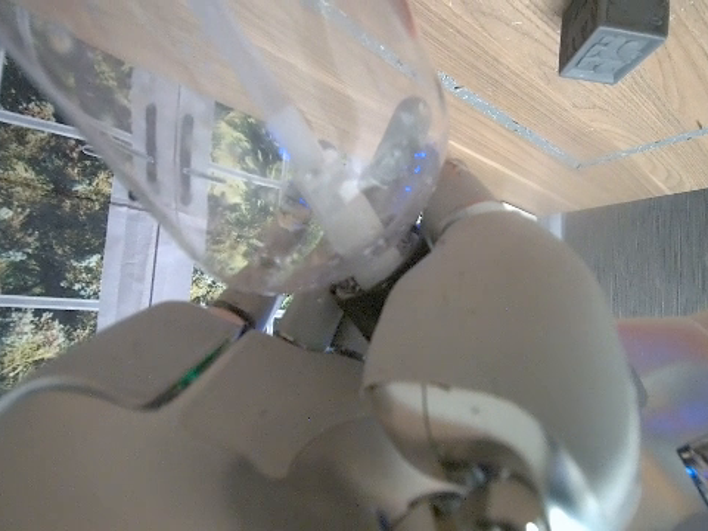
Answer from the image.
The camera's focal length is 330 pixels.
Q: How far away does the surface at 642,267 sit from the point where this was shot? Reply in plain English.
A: Looking through the camera, the surface at 642,267 is about 48.0in away.
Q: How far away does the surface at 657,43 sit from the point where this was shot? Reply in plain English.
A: Looking through the camera, the surface at 657,43 is about 9.4in away.
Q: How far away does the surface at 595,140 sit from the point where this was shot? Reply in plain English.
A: Looking through the camera, the surface at 595,140 is about 18.1in away.
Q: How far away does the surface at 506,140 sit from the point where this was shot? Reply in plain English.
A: Looking through the camera, the surface at 506,140 is about 19.8in away.
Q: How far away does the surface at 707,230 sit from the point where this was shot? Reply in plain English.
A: Looking through the camera, the surface at 707,230 is about 42.0in away.
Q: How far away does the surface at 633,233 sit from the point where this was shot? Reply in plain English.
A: Looking through the camera, the surface at 633,233 is about 49.5in away.
